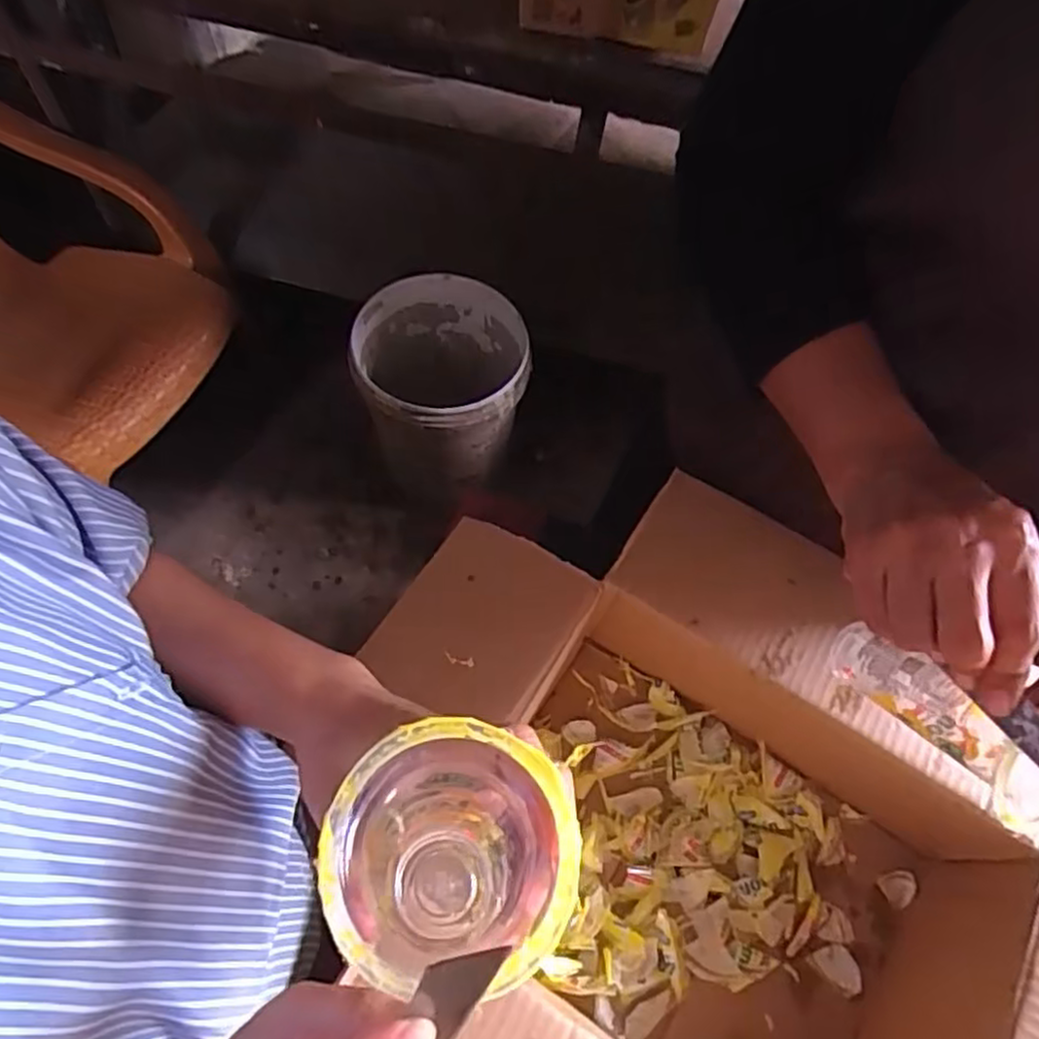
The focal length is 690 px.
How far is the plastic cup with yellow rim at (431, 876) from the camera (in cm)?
22.7
